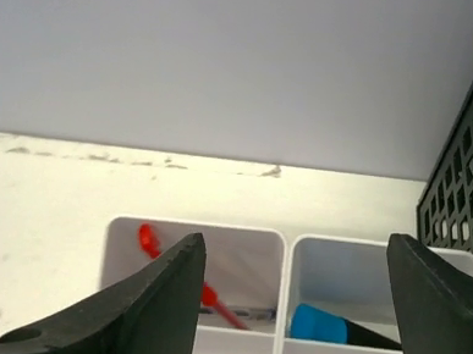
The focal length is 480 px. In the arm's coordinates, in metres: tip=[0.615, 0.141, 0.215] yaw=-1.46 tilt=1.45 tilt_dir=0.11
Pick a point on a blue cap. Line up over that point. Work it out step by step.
Blue cap: at (311, 325)
Going straight down, the gripper lands at: (296, 348)
Offset right in the image ≈ 0.009 m
Offset up in the image ≈ 0.018 m
Image right, in the arm's axes = (cos(yaw), sin(yaw)) = (cos(-1.46), sin(-1.46)) = (0.111, -0.994)
Image up, in the arm's axes = (-sin(yaw), cos(yaw)) = (0.994, 0.111)
Move = offset right × image right + offset up × image up = 0.009 × (0.111, -0.994) + 0.018 × (0.994, 0.111) = (0.019, -0.007) m
New position = tip + move = (0.615, 0.141) + (0.019, -0.007) = (0.634, 0.134) m
Distance to move = √(0.019² + (-0.007)²) = 0.02025 m
Lined up to begin with (within 0.02 m)? 0.02025 ≥ 0.02, so no
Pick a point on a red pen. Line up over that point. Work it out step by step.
Red pen: at (147, 237)
Going straight down, the gripper lands at: (296, 348)
Offset right in the image ≈ -0.076 m
Offset up in the image ≈ 0.048 m
Image right, in the arm's axes = (cos(yaw), sin(yaw)) = (cos(-1.46), sin(-1.46)) = (0.111, -0.994)
Image up, in the arm's axes = (-sin(yaw), cos(yaw)) = (0.994, 0.111)
Move = offset right × image right + offset up × image up = -0.076 × (0.111, -0.994) + 0.048 × (0.994, 0.111) = (0.039, 0.081) m
New position = tip + move = (0.615, 0.141) + (0.039, 0.081) = (0.654, 0.222) m
Distance to move = √(0.039² + 0.081²) = 0.090 m
Lined up to begin with (within 0.02 m)? 0.090 ≥ 0.02, so no
